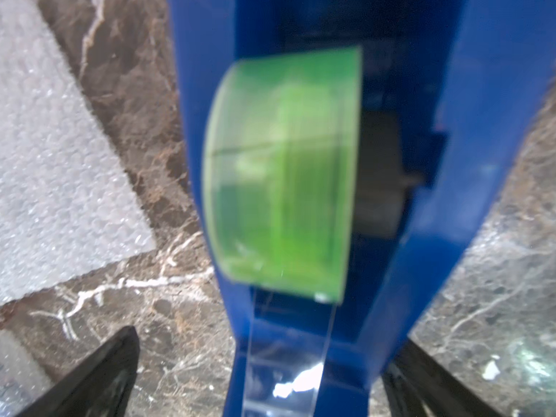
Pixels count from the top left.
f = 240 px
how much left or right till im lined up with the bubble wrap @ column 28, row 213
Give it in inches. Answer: 6.5 in to the left, roughly.
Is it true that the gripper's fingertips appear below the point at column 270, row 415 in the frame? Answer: No.
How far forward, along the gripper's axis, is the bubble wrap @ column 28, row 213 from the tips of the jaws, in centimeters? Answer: That'd be 8.8 cm.
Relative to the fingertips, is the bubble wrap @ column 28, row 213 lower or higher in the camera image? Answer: In the camera image, the bubble wrap @ column 28, row 213 appears higher than the fingertips.
